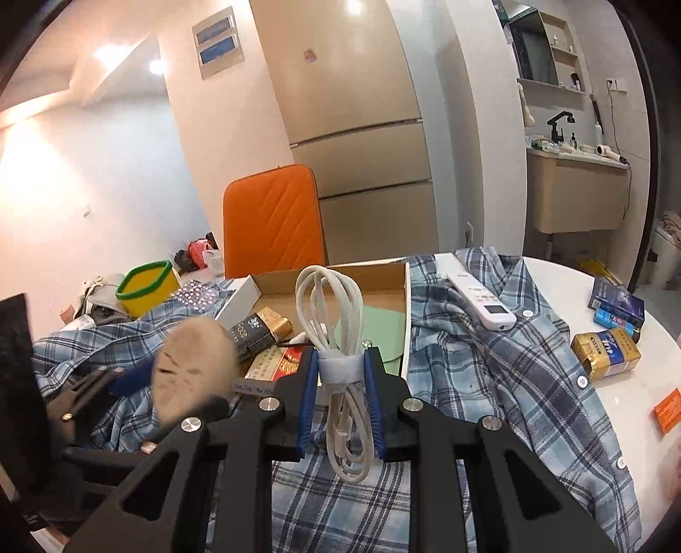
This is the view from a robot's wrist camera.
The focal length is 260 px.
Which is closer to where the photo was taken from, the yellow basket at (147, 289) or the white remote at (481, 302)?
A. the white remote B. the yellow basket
A. the white remote

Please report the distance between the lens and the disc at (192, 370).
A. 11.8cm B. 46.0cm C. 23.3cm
A. 11.8cm

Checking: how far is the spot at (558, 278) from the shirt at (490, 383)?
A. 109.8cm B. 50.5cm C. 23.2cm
C. 23.2cm

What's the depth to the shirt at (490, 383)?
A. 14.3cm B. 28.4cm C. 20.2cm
C. 20.2cm

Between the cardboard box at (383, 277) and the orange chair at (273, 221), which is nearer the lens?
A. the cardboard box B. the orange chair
A. the cardboard box

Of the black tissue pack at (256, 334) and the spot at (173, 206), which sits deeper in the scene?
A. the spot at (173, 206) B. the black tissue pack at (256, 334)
A. the spot at (173, 206)

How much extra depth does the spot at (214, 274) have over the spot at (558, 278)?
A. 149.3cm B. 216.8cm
B. 216.8cm

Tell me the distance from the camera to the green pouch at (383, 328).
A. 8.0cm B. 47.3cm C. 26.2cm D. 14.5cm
C. 26.2cm

